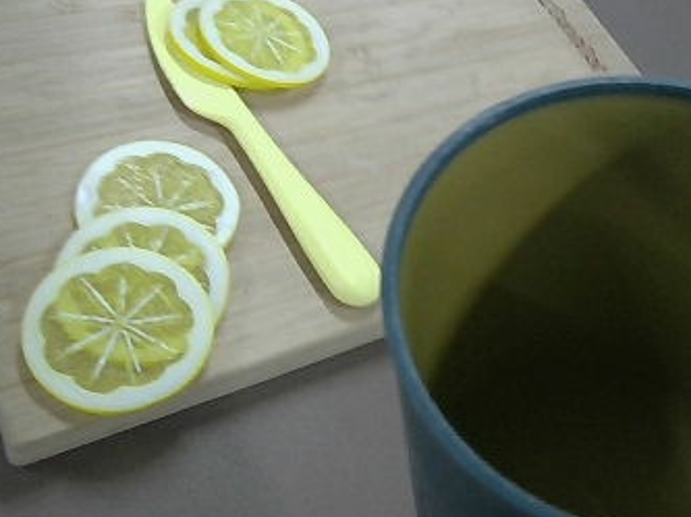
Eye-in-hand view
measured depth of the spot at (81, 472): 325 millimetres.
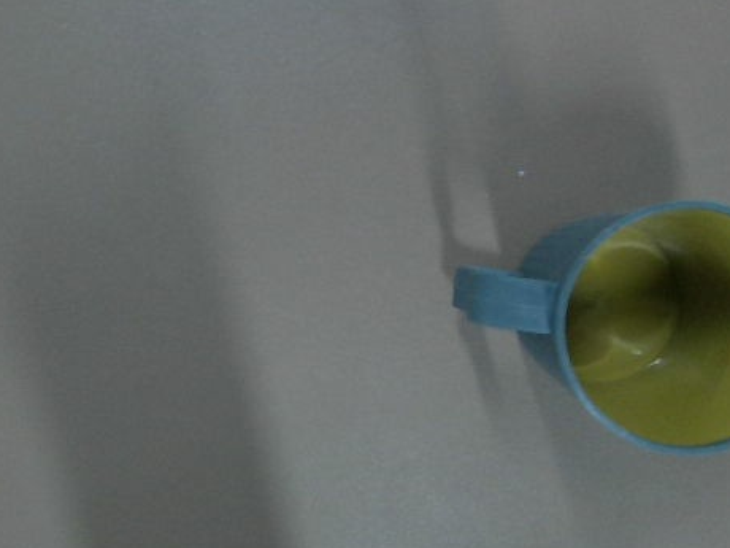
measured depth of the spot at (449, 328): 335 millimetres.
